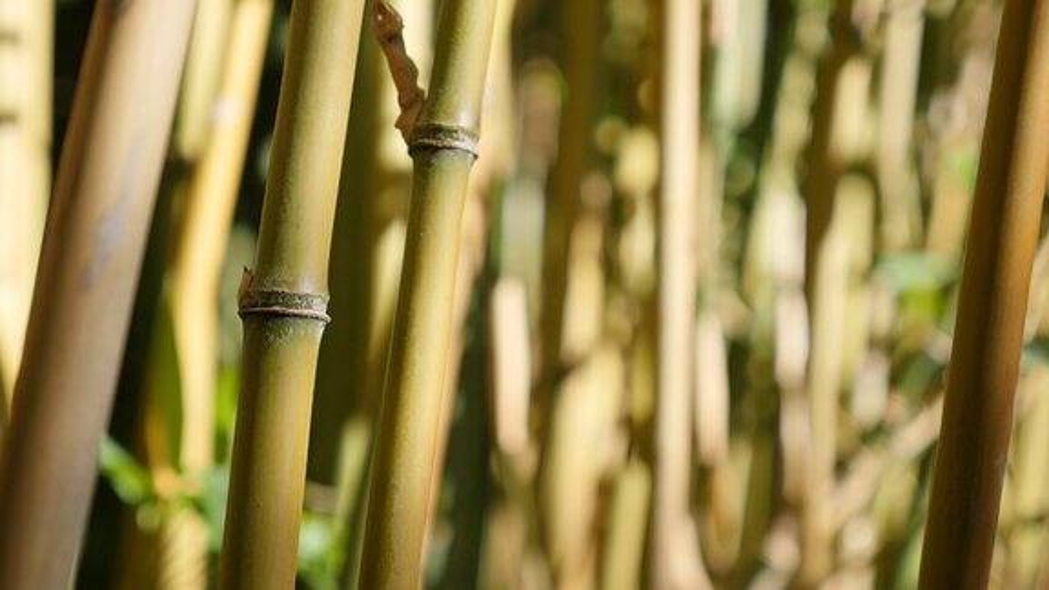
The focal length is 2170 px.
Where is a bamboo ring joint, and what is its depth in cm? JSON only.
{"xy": [285, 305], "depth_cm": 80.5}
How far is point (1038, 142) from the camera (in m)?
0.844
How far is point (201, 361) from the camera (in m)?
1.119
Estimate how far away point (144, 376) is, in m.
1.132
